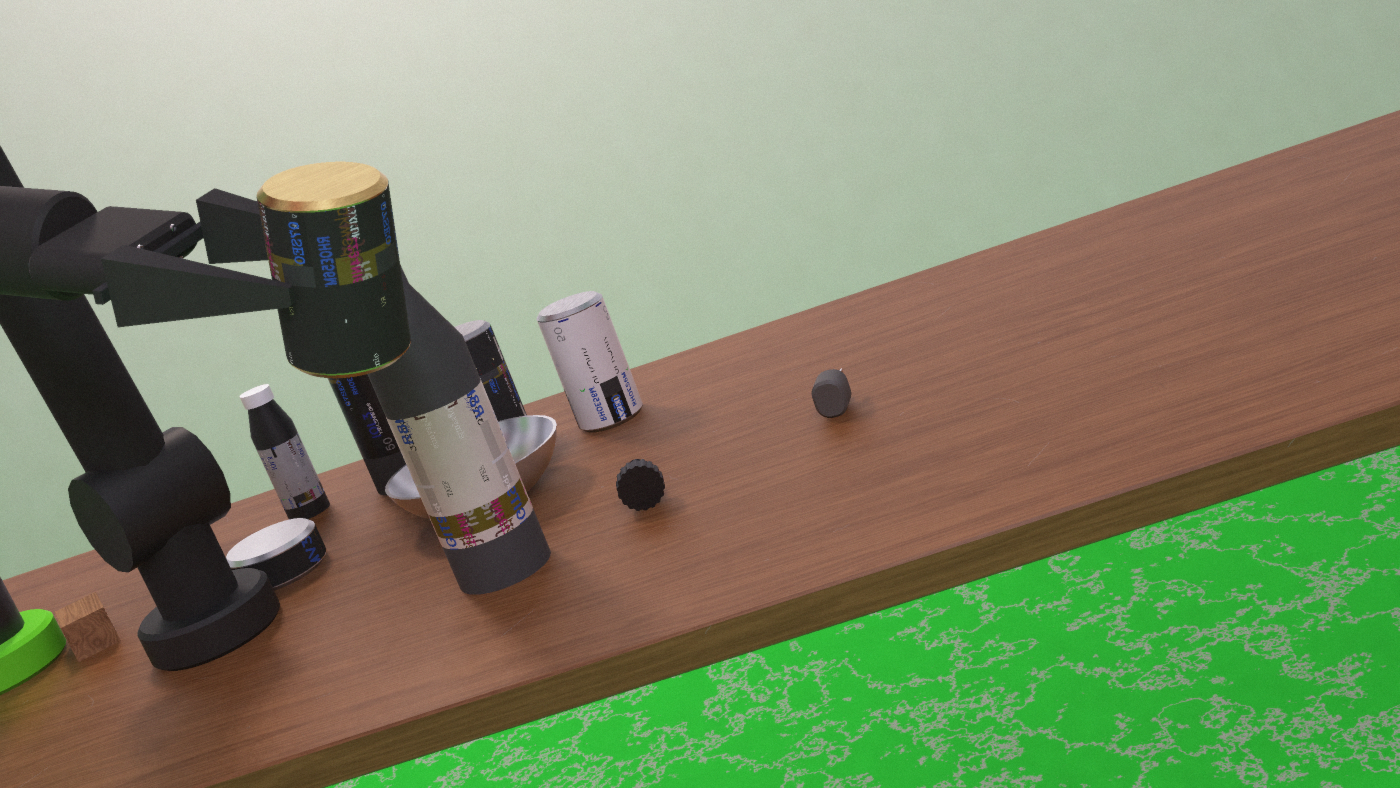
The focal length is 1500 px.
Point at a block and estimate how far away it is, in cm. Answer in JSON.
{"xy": [87, 626], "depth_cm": 131.4}
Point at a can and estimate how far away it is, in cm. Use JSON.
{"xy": [590, 361], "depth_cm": 140.0}
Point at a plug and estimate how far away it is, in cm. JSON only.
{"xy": [831, 393], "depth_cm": 123.7}
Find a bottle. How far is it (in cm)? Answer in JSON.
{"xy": [283, 455], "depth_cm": 146.2}
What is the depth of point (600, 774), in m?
2.350
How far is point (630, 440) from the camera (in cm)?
137.1
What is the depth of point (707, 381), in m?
1.461
